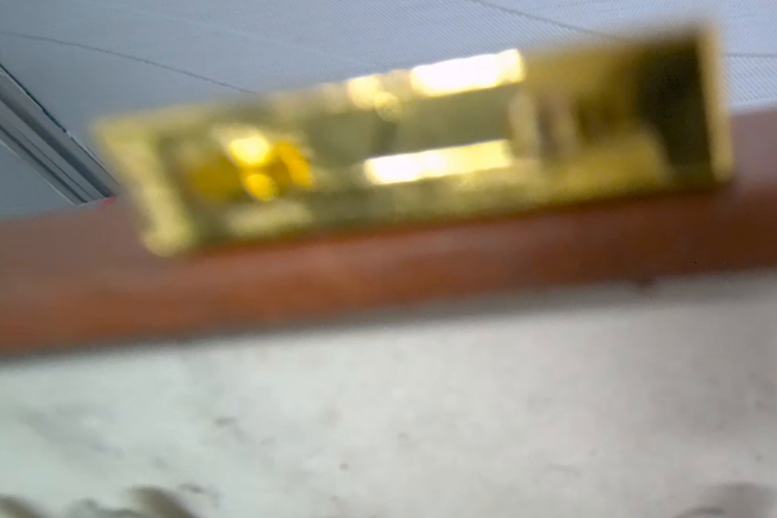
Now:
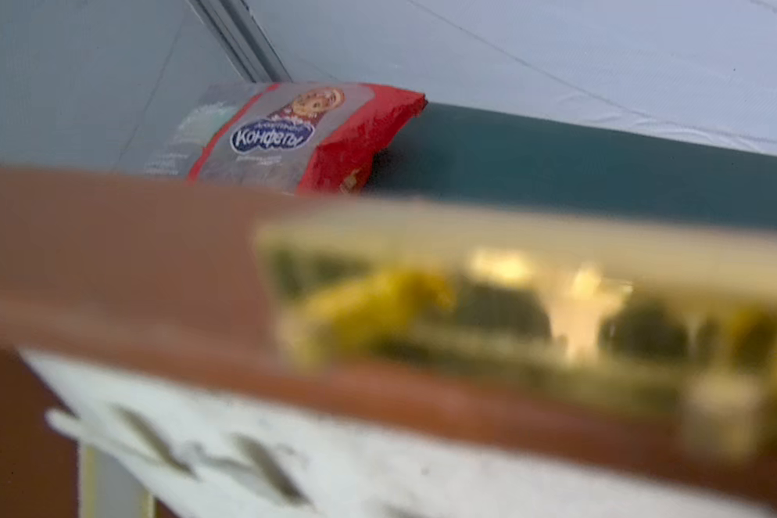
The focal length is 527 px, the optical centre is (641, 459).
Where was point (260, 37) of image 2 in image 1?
[87, 156]
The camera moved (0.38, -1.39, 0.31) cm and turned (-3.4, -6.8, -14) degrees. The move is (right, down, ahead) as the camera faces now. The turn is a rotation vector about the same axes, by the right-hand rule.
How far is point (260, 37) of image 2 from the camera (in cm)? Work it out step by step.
Match in image 1: (87, 156)
Lens distortion: small, but non-square pixels can throw off triangulation
Depth by eye ≈ 54.3 cm
